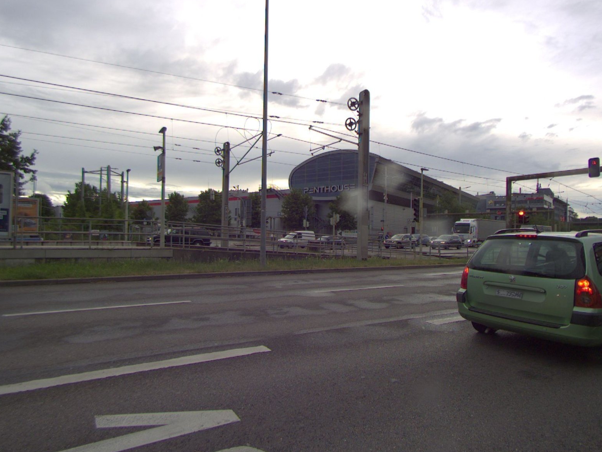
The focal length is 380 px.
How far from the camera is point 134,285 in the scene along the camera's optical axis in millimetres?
8748

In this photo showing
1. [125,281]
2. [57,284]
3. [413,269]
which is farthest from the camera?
[413,269]

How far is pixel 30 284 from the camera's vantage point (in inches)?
331

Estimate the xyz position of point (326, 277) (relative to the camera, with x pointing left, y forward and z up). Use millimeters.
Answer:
(-735, 11159, -1452)

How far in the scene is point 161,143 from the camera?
1304 cm

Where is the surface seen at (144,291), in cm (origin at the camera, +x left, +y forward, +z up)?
(336, 803, -136)

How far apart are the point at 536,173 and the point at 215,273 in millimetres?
22806

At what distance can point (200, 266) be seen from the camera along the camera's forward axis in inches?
457

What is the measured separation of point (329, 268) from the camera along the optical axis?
1363 cm

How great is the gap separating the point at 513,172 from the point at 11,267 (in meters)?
27.7

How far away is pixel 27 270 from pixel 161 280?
10.3 ft

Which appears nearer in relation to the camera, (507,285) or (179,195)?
(507,285)

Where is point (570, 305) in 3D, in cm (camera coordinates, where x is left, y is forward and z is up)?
(-295, 431, -83)

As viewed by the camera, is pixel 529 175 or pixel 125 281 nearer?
pixel 125 281

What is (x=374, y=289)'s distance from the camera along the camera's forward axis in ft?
30.5

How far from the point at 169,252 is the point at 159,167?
9.46 feet

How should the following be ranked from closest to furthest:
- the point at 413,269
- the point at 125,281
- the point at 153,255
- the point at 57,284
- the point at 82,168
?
the point at 57,284 < the point at 125,281 < the point at 153,255 < the point at 413,269 < the point at 82,168

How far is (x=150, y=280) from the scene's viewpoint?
376 inches

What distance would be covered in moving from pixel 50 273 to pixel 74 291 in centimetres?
198

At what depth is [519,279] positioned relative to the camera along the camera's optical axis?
4.74m

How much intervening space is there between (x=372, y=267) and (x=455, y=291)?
9089mm

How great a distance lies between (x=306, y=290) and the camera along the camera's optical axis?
28.2 feet

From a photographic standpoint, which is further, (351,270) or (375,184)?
(375,184)
